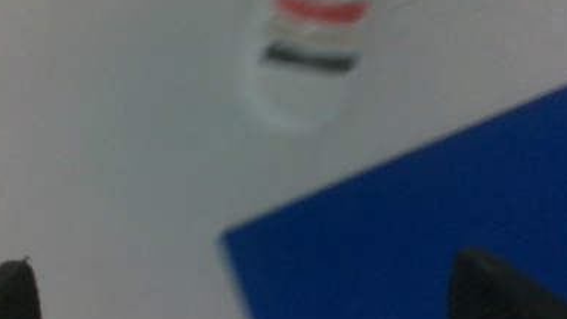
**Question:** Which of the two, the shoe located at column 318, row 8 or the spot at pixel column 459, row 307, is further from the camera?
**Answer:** shoe located at column 318, row 8

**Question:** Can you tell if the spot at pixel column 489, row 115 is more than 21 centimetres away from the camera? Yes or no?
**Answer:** yes

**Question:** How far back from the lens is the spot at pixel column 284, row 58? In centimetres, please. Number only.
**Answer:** 30.8

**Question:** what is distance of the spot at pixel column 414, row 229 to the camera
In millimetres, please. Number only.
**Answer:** 315

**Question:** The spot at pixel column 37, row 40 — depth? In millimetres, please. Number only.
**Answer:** 293

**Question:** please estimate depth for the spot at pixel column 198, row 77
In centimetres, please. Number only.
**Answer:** 30.2

